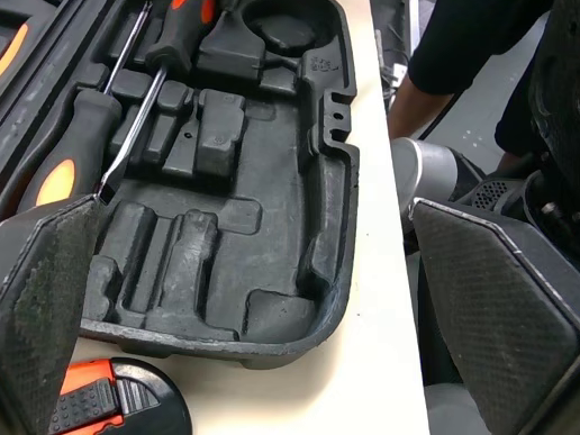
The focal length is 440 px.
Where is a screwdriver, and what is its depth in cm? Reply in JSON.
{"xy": [70, 170], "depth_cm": 18.1}
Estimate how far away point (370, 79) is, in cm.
30.4
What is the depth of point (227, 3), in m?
0.27
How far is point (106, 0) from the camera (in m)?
0.24
